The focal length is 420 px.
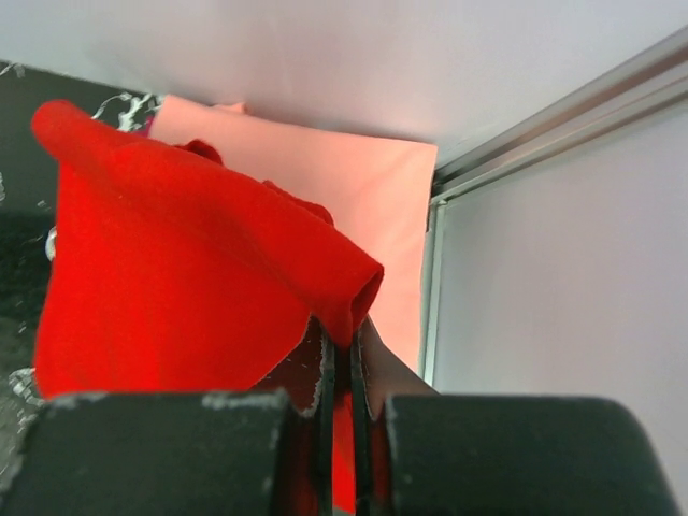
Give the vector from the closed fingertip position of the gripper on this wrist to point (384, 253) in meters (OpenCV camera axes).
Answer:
(0.032, -0.027, 0.206)

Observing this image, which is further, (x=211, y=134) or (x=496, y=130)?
(x=496, y=130)

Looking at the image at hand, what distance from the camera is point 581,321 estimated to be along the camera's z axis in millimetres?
280

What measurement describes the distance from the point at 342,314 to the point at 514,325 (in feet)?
0.87

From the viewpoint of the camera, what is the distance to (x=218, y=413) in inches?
1.30

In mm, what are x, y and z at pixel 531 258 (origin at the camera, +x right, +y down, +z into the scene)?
(145, -3, 331)

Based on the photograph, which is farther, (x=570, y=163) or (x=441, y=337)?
(x=441, y=337)

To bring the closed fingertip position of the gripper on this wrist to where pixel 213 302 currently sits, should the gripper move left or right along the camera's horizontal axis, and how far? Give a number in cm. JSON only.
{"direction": "left", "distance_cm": 6.1}

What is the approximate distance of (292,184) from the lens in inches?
13.28

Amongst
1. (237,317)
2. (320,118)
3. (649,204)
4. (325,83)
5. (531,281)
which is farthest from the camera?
(320,118)

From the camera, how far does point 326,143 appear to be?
1.147 ft

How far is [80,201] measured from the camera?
0.23m

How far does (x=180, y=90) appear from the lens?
13.17 inches

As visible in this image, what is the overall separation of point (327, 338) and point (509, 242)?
0.940 ft

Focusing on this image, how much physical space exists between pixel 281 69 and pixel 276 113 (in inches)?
2.50

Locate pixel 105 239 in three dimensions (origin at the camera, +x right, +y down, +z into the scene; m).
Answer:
(-0.130, -0.013, 0.224)

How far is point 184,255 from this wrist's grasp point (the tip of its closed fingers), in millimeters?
96

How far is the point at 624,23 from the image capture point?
0.707 ft

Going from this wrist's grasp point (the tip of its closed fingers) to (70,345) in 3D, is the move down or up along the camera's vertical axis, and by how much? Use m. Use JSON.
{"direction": "down", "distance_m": 0.027}

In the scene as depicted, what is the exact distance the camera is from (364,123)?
0.35m

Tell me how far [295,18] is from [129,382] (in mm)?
219

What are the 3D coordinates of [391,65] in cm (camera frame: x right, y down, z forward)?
(2.8, -12.9, 27.3)

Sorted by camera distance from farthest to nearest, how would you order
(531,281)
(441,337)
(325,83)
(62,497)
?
(441,337), (531,281), (325,83), (62,497)

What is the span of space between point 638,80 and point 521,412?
28.4 cm

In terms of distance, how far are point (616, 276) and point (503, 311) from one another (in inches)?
4.19

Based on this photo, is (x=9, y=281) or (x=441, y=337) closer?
(x=9, y=281)

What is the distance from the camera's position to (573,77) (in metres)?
0.27
